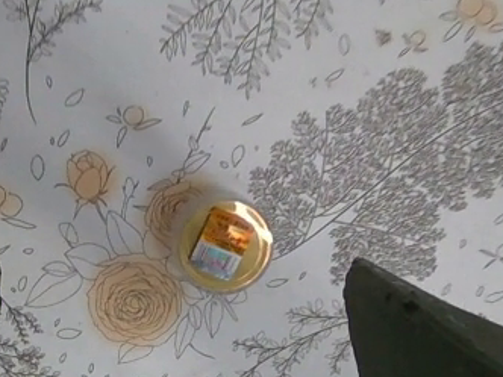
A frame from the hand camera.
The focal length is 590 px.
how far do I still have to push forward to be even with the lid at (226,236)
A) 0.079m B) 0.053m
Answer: B)
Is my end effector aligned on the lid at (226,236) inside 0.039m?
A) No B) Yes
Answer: A)
